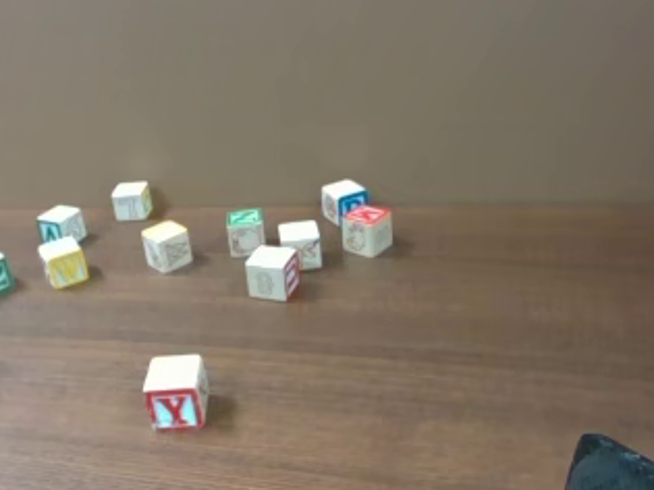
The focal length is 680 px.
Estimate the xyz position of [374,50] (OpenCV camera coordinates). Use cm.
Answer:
(4.0, -16.6, 57.7)

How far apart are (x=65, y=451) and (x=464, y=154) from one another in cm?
41.1

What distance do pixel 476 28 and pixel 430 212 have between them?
161 millimetres

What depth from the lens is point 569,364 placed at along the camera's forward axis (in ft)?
1.374

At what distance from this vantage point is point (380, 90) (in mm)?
593

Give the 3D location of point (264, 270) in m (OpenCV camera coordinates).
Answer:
(-0.047, 0.019, 0.495)

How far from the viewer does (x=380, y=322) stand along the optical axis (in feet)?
1.542

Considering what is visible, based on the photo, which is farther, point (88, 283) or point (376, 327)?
point (88, 283)

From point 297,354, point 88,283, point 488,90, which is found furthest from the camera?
point 488,90

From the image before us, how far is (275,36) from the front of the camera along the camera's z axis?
58.1 cm

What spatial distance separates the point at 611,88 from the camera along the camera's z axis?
22.38 inches

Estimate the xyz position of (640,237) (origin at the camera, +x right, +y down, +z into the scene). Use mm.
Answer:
(240, -6, 551)

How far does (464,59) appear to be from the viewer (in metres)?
0.571

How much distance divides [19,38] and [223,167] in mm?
233

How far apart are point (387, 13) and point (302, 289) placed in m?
0.240

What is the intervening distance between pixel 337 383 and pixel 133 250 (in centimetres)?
26.6

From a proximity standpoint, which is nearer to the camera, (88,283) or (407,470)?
(407,470)

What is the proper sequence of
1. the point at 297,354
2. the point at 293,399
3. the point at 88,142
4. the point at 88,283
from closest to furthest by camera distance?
1. the point at 293,399
2. the point at 297,354
3. the point at 88,283
4. the point at 88,142

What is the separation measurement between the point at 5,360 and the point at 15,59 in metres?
0.325

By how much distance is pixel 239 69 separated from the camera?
600 mm

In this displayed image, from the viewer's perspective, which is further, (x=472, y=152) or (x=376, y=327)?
(x=472, y=152)

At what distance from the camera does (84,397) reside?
1.355ft

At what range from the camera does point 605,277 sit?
1.657 feet
